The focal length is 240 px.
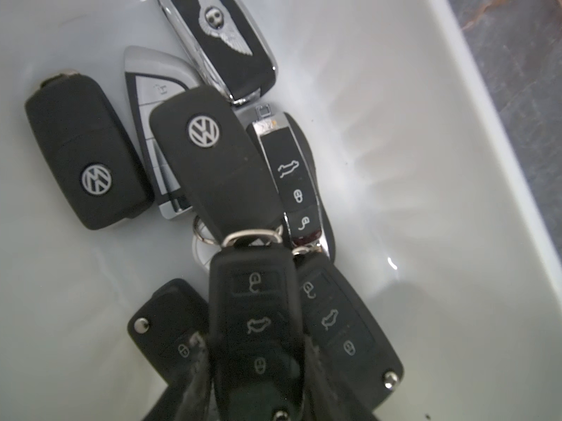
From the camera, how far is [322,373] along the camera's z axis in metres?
0.073

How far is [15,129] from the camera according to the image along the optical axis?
0.103 m

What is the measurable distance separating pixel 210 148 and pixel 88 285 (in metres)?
0.092

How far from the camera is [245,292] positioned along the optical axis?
0.083m

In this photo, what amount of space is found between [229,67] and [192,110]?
3.2cm

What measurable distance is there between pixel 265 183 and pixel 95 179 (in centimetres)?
7.3

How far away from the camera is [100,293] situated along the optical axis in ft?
0.363

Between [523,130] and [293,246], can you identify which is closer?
[293,246]

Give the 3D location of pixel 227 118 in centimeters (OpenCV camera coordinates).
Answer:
(-2.2, -3.5, 9.4)

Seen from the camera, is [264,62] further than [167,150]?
Yes

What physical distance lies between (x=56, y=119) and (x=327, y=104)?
129 mm

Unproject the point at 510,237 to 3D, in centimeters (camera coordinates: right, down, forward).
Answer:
(8.3, 0.9, 9.4)

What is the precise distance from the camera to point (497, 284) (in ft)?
0.344

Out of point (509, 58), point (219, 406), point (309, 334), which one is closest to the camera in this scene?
point (219, 406)

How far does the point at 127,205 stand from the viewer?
0.098 metres

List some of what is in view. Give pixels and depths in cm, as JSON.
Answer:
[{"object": "car key", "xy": [254, 316], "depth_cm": 8.2}, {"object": "storage box", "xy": [469, 218], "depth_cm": 10.5}]

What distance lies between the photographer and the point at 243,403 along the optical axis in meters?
0.079

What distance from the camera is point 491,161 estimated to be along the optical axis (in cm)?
8.8
